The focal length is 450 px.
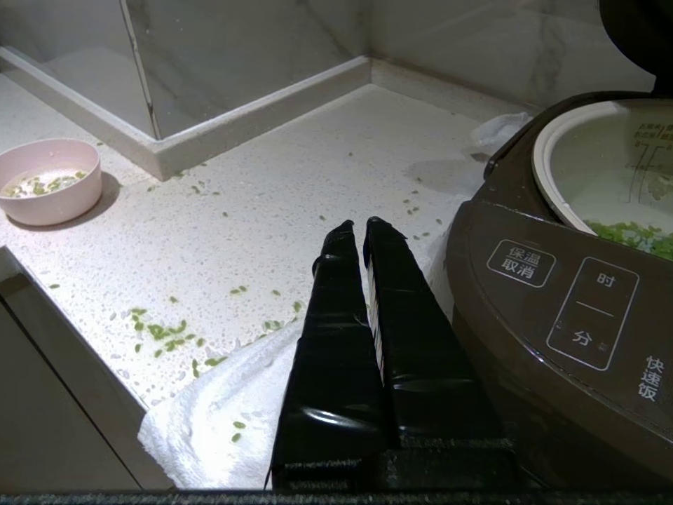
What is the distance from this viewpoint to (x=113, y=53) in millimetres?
496

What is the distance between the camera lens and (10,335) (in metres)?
0.525

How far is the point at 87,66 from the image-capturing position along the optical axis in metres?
0.555

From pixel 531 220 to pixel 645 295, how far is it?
0.163 feet

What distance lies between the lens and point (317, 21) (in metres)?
0.645

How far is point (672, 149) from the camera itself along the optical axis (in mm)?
361

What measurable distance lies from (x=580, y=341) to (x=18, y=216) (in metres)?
0.528

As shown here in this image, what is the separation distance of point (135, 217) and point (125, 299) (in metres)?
0.121

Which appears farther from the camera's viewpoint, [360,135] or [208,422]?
[360,135]

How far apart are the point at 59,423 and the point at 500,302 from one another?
0.703 metres

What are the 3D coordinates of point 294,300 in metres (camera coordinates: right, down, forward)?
(-0.039, 0.044, 0.414)

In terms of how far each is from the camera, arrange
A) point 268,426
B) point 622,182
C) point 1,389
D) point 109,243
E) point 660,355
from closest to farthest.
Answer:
1. point 660,355
2. point 268,426
3. point 622,182
4. point 109,243
5. point 1,389

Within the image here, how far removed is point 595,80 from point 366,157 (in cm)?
30.3

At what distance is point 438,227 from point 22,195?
470 millimetres

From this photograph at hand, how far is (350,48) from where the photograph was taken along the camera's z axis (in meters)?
0.724

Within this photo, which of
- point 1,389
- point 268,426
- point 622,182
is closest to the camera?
point 268,426

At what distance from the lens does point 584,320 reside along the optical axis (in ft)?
0.507

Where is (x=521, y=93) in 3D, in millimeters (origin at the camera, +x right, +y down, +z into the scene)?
(261, -223, 639)

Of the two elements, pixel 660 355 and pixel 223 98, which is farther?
pixel 223 98

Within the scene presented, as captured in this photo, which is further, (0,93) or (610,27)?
(0,93)

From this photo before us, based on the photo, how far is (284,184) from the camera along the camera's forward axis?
1.805ft

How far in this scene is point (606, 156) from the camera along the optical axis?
1.187 feet

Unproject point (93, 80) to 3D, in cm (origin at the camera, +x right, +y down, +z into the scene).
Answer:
(-30.7, -21.7, 56.7)
